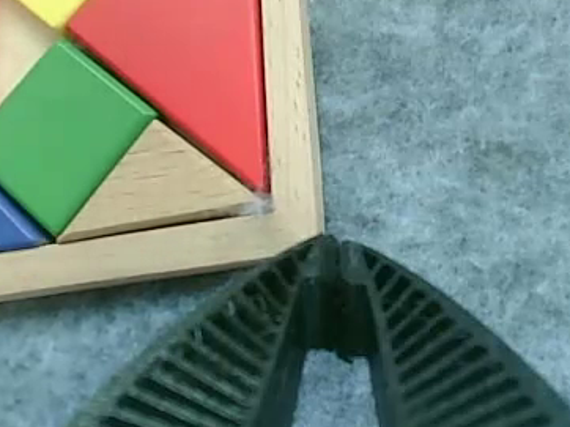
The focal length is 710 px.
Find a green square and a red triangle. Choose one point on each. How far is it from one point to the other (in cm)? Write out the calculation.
Green square: at (68, 122), depth ≈ 16.1 cm
Red triangle: at (172, 19), depth ≈ 16.4 cm
Offset across the image ≈ 3.3 cm
Depth offset = 16.4 − 16.1 = 0.3 cm
Straight-line distance = √(offset across the image² + depth offset²) = √(3.3² + 0.3²) = 3.3 cm
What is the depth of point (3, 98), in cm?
16.6
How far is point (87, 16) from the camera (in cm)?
16.8
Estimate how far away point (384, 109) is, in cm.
15.7
